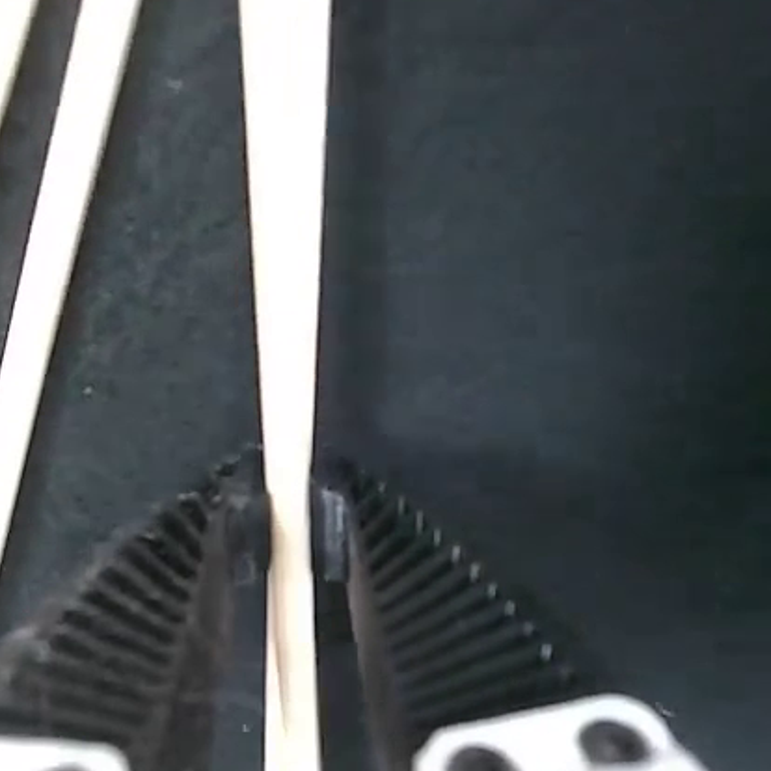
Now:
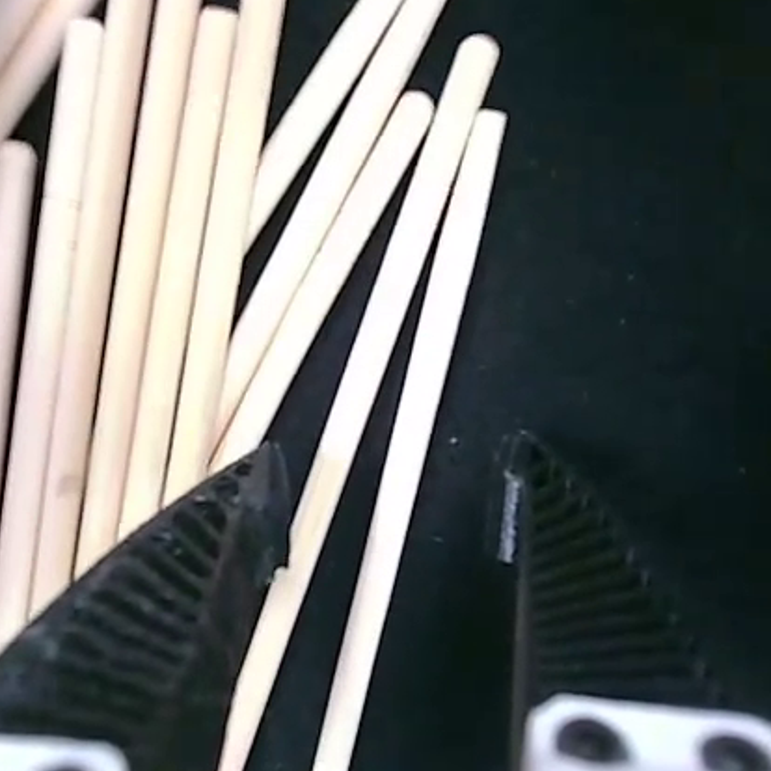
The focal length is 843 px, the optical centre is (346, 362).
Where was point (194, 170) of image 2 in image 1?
out of view
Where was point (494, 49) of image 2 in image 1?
out of view
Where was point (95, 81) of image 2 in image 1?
out of view
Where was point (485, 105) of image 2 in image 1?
out of view
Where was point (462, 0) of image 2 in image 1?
out of view
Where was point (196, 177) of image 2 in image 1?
out of view
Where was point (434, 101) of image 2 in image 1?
out of view
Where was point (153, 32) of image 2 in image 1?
out of view
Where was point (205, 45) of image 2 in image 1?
out of view
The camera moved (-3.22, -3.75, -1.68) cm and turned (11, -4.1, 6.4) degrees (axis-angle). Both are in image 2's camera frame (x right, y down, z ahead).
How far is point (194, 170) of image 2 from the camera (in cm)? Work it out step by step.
Same point in image 1: out of view, so can't triangulate
Depth ≈ 12.0 cm
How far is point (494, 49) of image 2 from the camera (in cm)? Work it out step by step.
Same point in image 1: out of view, so can't triangulate
Depth ≈ 12.3 cm
